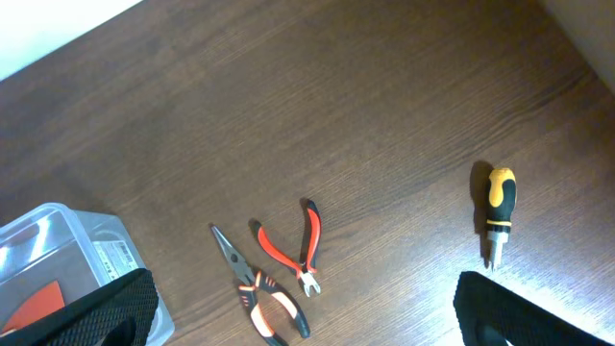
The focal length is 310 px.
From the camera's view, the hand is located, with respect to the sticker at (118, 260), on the right.
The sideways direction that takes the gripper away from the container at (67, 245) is right.
